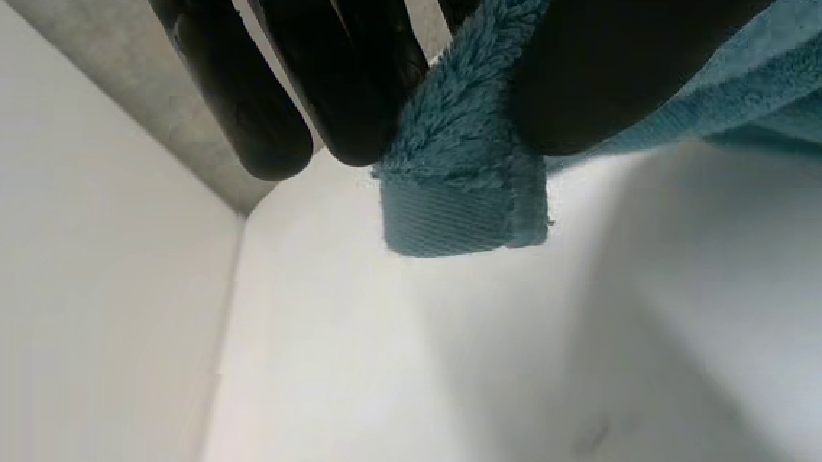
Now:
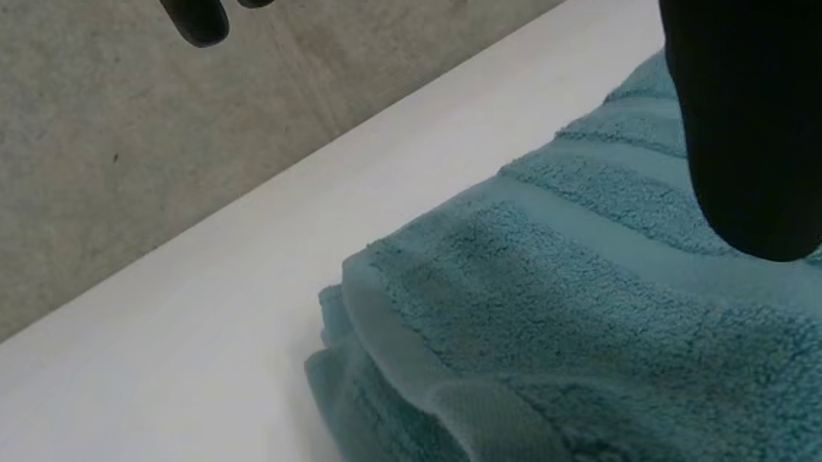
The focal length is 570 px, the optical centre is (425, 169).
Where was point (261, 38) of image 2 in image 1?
out of view
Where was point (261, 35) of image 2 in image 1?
out of view
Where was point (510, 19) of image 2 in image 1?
out of view
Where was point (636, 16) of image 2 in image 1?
out of view
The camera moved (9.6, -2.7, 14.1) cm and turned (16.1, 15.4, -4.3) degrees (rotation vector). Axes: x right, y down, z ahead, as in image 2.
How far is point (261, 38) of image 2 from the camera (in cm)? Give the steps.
Match in image 1: out of view, so can't triangulate
Depth ≈ 60.5 cm
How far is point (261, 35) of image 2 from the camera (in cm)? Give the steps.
Match in image 1: out of view, so can't triangulate
Depth ≈ 60.4 cm
